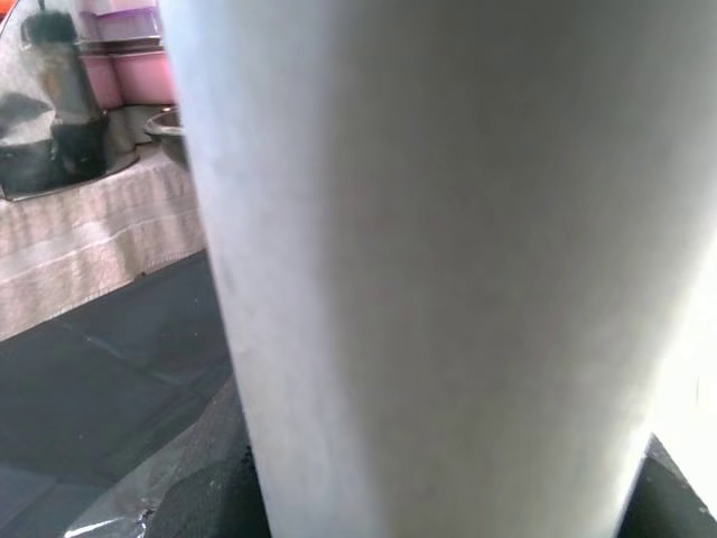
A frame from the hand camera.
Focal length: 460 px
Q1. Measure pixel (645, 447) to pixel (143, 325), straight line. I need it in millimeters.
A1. Somewhere around 388 millimetres.

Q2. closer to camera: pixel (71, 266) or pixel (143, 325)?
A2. Closer: pixel (143, 325)

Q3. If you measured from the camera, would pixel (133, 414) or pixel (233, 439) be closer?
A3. The closer one is pixel (233, 439).

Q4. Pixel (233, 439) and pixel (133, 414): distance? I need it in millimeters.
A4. Best guess: 263 millimetres.

